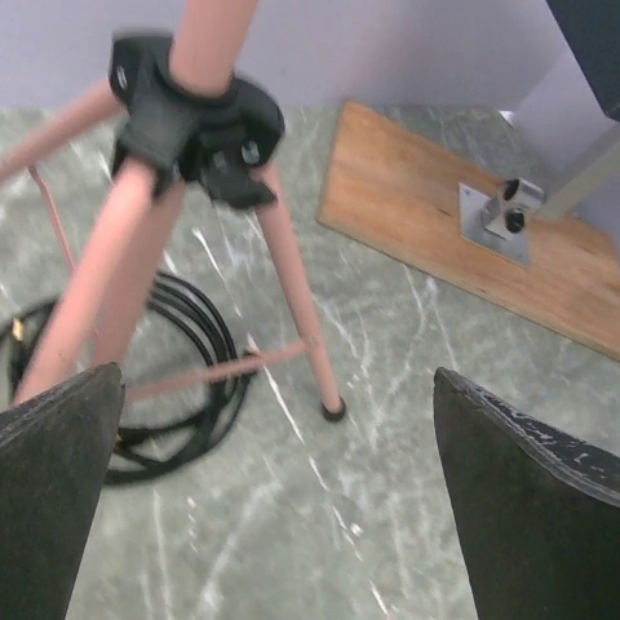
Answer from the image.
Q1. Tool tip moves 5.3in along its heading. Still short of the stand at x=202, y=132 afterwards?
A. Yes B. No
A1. B

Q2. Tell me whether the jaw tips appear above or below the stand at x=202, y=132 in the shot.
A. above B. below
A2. B

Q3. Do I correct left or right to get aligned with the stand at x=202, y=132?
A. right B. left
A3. B

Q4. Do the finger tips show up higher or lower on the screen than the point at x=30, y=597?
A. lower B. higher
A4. B

